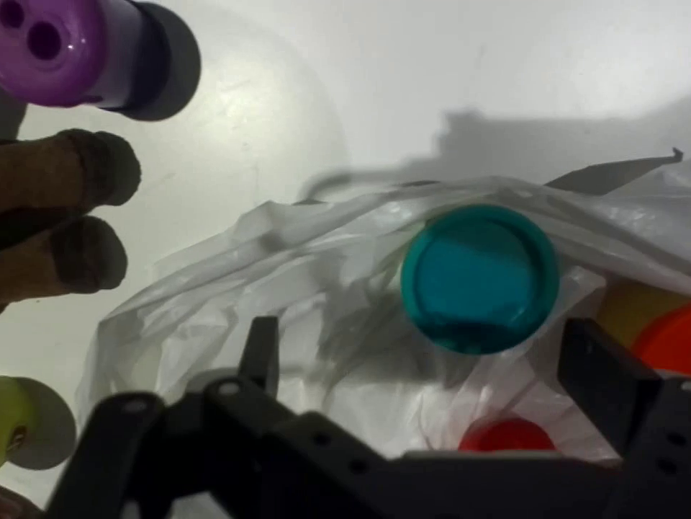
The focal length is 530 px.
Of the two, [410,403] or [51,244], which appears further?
[410,403]

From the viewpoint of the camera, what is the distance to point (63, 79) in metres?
0.168

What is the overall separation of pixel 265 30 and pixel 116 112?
7.4cm

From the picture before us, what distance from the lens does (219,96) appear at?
22.2 cm

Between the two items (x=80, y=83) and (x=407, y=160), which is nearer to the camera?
(x=80, y=83)

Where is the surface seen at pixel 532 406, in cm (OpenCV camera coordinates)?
(8.2, 6.5, 23.8)

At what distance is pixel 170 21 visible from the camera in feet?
0.711

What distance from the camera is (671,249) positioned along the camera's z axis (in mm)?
185

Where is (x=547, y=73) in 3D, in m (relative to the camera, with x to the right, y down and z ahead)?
(0.079, -0.073, 0.212)

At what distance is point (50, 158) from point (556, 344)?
0.219 metres

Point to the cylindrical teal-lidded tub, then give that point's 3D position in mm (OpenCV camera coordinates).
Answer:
(479, 278), at (45, 7, 182)

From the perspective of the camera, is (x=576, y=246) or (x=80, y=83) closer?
(x=80, y=83)

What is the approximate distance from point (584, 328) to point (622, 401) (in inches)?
0.94

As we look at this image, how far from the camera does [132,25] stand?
19.1 cm

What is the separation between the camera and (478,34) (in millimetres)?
210

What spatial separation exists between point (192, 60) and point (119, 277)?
0.340ft

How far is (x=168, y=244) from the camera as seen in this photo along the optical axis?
239 millimetres

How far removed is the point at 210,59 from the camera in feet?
0.719
